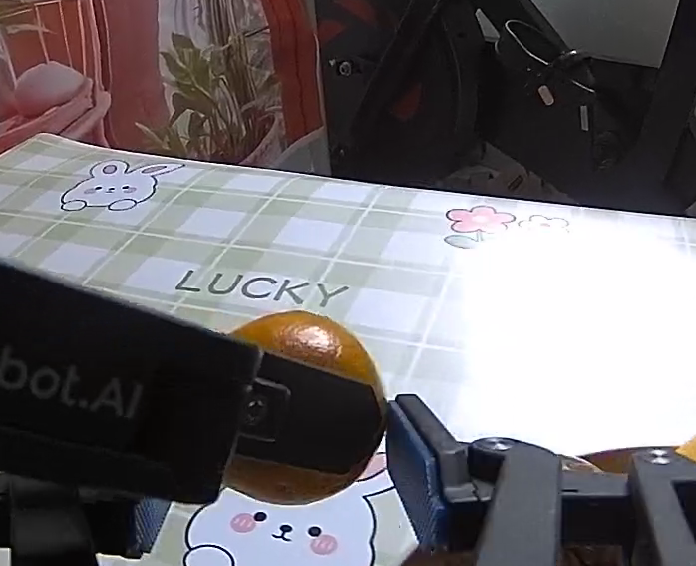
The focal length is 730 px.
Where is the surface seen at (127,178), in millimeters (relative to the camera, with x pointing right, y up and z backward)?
(-160, 75, -522)

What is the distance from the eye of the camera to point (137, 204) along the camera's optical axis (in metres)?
0.486

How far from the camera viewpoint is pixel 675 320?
345 mm

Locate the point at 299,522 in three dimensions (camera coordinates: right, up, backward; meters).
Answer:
(-0.017, -0.088, -0.264)

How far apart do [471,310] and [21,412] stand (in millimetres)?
319

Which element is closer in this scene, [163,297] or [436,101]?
[163,297]

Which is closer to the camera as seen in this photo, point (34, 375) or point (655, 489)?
point (34, 375)

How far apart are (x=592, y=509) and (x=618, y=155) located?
100.9 centimetres

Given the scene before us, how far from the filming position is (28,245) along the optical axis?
0.448m

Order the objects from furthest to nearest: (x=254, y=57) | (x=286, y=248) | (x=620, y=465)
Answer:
1. (x=254, y=57)
2. (x=286, y=248)
3. (x=620, y=465)

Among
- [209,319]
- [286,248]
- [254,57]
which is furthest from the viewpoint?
[254,57]

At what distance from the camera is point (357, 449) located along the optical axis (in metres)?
0.137

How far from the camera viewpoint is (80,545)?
72mm

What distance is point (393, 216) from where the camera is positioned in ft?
1.479

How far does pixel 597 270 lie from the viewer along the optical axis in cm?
38.7

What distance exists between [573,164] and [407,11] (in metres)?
0.355

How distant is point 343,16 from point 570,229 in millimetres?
952

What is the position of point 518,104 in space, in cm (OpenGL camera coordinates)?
(26.9, 27.4, -112.3)

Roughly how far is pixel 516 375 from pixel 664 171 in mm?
770

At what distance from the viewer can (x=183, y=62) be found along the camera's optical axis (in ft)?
3.073

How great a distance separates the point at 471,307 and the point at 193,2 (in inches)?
28.93

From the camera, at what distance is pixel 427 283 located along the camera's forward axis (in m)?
0.390

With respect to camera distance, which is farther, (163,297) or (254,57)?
(254,57)
